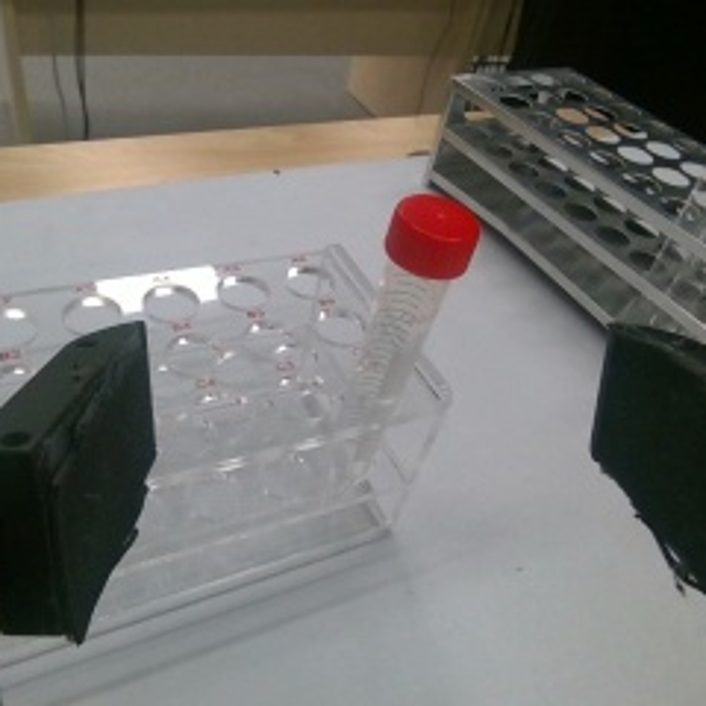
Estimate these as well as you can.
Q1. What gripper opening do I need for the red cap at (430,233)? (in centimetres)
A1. 1.9 centimetres.

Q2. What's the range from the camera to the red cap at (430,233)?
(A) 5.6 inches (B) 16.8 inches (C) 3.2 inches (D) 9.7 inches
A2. (A) 5.6 inches

